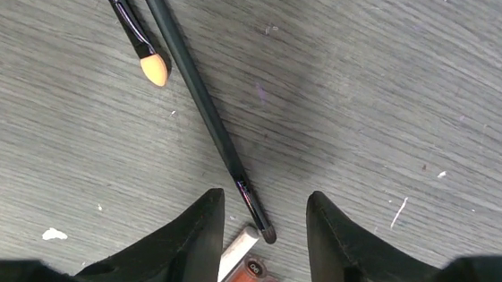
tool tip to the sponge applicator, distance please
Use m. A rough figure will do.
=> roughly 0.06 metres
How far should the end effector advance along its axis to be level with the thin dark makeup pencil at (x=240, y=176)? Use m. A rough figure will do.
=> roughly 0.01 metres
